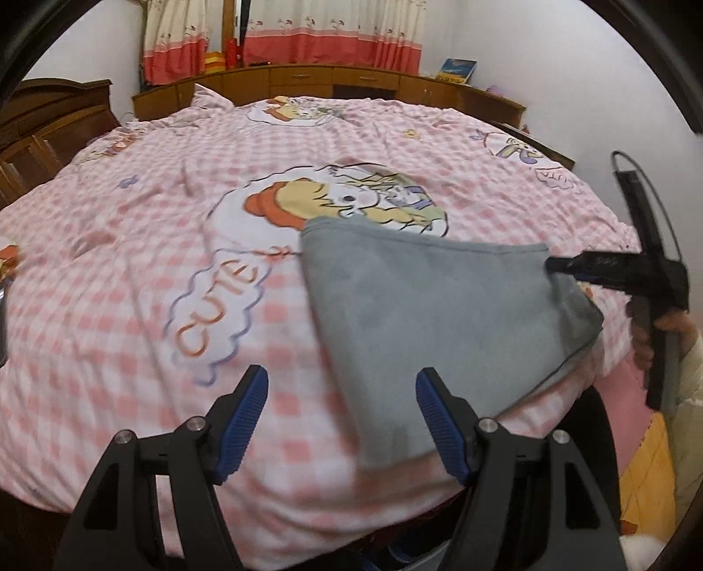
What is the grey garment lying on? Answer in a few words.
The pink checked bed cover
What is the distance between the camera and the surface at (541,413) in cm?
Looks like 18.3 cm.
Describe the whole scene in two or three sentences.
A grey piece of clothing lies on a bed with a pink and white checked cover printed with cartoon pictures. Black gripper jaws with blue pads are in the foreground, and a hand at the right holds another black device. Wooden furniture and red and white curtains are in the background.
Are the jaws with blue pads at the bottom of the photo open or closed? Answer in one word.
Open
